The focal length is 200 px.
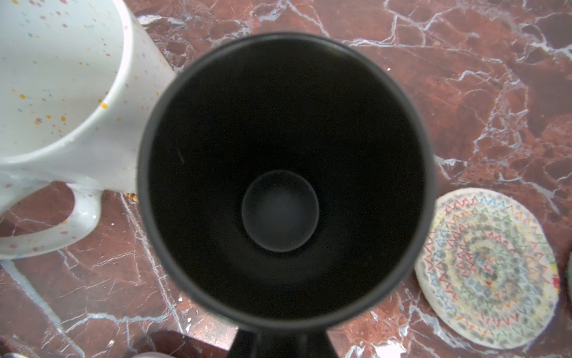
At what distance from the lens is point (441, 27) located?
7.90 inches

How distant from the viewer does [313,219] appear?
14.4cm

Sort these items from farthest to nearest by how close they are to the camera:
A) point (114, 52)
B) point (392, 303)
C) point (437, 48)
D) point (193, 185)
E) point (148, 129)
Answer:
point (437, 48)
point (392, 303)
point (114, 52)
point (193, 185)
point (148, 129)

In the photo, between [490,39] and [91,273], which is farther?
[490,39]

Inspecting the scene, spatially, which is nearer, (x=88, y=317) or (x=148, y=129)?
(x=148, y=129)

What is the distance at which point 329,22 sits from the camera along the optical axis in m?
0.20

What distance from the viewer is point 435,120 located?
183mm

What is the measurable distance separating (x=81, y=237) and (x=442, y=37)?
332mm

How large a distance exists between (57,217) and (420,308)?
0.30 meters

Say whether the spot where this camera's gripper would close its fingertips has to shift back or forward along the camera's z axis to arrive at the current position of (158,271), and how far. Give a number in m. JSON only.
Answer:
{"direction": "forward", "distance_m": 0.069}

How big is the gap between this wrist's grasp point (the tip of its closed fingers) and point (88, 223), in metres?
0.12

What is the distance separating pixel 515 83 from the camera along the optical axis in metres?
0.19

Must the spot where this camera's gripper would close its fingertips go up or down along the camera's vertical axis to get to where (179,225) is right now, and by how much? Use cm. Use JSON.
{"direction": "up", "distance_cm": 3.6}

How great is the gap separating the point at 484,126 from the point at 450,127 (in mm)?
30

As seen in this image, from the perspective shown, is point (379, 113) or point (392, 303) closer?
point (379, 113)

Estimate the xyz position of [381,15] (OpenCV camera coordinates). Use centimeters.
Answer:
(10.6, -15.7, 20.5)

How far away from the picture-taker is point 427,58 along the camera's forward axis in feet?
0.64

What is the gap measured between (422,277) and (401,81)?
0.527ft

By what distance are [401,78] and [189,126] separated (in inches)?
7.93

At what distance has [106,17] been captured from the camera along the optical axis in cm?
10.7

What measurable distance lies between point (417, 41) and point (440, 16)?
3.7 cm

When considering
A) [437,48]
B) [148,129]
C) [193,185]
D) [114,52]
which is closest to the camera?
[148,129]

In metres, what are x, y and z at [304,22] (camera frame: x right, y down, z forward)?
(0.026, -0.150, 0.206)

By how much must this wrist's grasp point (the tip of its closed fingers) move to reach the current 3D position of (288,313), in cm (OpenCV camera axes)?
(0.4, -1.5, -3.7)

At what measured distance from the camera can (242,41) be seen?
7.3cm

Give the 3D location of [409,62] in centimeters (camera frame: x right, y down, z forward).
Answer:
(12.7, -10.6, 19.4)

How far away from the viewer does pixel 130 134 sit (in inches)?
3.69
